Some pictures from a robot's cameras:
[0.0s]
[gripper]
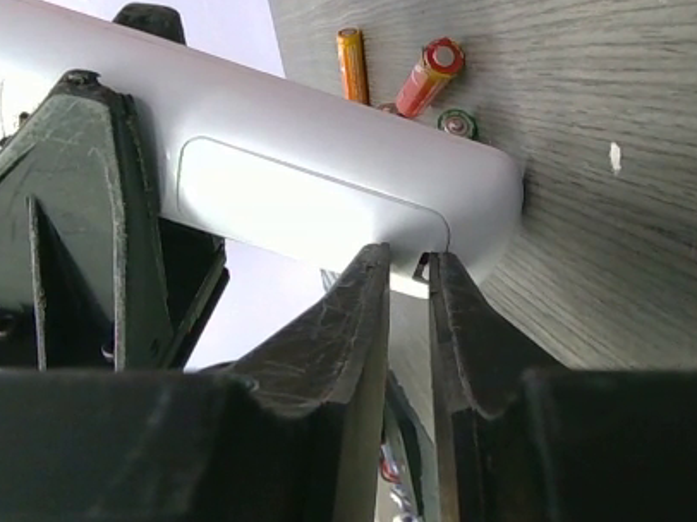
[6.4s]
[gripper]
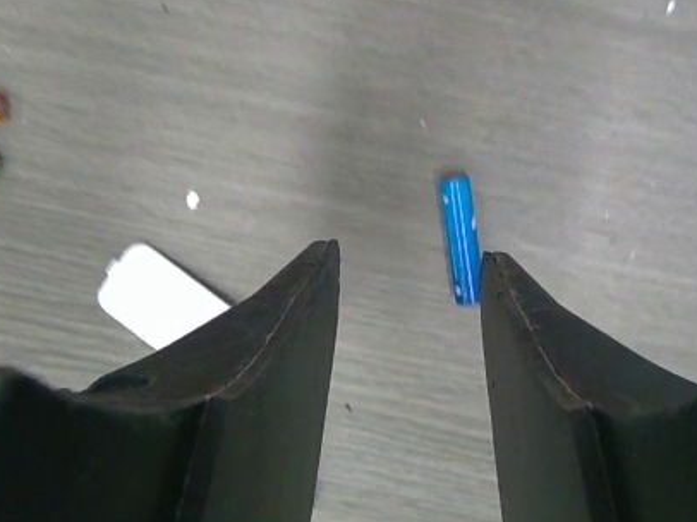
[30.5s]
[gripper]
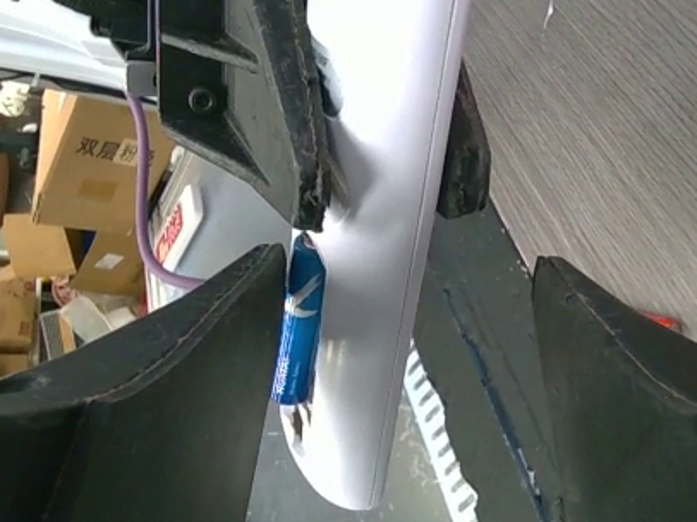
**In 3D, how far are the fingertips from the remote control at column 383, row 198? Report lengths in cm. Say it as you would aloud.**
Three centimetres.

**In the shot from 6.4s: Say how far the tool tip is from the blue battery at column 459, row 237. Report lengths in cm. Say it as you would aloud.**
Seven centimetres.

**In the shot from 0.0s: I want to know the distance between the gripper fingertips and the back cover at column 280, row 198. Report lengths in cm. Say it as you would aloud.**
Three centimetres.

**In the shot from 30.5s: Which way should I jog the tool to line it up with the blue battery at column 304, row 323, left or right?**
Left.

